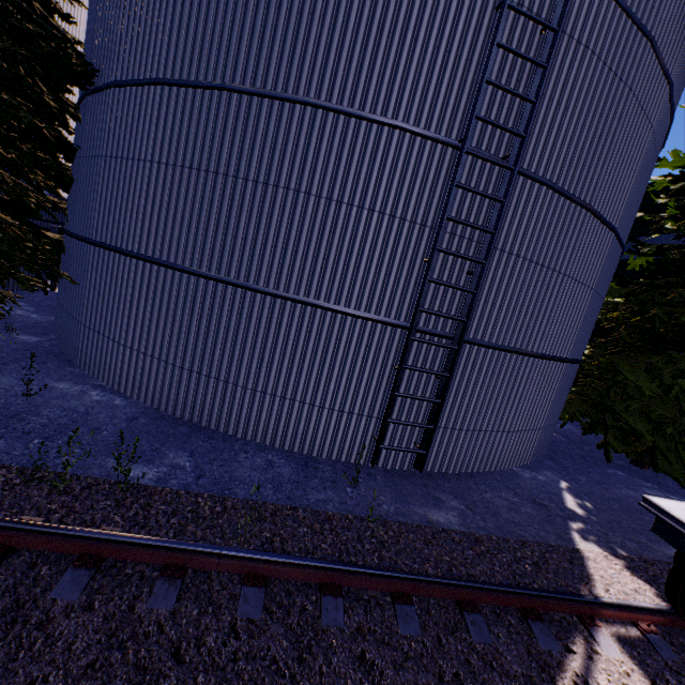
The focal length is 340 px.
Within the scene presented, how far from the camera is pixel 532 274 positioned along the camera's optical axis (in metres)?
6.69

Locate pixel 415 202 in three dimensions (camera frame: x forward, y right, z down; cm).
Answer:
(578, 124, -236)

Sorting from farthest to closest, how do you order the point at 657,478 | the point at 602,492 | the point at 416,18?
the point at 657,478
the point at 602,492
the point at 416,18

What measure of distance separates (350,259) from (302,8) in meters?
3.90

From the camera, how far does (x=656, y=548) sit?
630 centimetres

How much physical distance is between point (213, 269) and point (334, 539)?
4.75m

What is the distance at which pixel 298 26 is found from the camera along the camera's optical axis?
5.38m

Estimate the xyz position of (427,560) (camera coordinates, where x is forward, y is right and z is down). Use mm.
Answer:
(4324, 1074, 2750)

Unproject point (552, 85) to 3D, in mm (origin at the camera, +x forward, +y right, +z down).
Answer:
(5820, 3574, -4374)

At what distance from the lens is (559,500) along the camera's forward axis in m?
7.21

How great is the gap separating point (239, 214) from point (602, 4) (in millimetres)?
7029

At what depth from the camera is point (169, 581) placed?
3.19 metres

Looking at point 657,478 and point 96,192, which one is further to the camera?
point 657,478

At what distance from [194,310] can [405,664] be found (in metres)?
5.76

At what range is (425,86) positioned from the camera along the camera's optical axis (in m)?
5.44

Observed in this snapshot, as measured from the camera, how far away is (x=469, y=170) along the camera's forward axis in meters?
5.79

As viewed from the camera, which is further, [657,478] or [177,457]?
[657,478]

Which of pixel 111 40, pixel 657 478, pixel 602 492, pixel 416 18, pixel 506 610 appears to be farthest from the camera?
pixel 657 478

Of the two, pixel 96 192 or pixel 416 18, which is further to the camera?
pixel 96 192

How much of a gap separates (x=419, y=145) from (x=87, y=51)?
27.3 ft

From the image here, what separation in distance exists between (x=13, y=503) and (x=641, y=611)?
7.37 m

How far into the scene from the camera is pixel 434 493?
622 centimetres

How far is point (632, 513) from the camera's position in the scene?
747 cm
